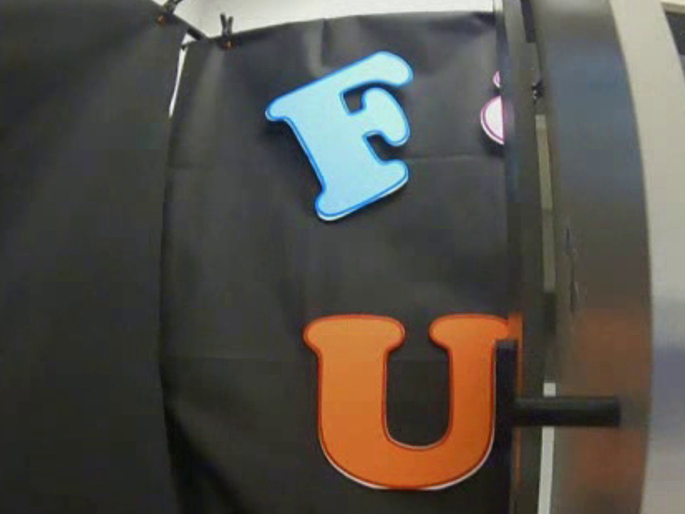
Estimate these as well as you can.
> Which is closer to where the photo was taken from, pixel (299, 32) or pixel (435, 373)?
Pixel (435, 373)
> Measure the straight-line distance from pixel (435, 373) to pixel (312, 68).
68.8 cm
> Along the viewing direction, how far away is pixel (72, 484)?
66.7 cm
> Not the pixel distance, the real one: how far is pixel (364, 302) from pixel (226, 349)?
24.7 cm
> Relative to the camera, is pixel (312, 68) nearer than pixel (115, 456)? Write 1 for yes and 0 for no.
0
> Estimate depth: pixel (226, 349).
85.8 cm
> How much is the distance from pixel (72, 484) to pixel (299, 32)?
102.1 cm
